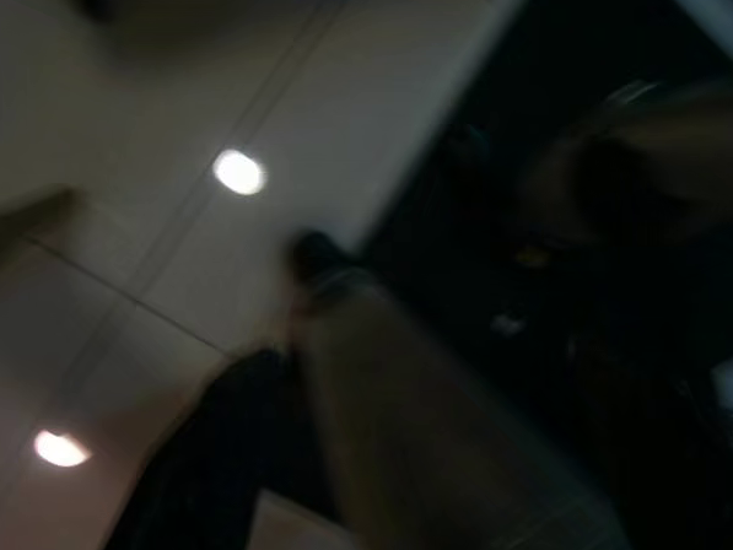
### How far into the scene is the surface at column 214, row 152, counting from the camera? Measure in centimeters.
64.7

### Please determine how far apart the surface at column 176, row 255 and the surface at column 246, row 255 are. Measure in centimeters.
8.7

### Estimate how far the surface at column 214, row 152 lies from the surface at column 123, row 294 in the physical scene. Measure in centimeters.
21.3

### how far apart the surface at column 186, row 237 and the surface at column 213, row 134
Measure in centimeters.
13.5

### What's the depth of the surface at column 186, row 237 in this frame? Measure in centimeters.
64.5

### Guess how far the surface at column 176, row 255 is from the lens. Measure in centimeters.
64.6

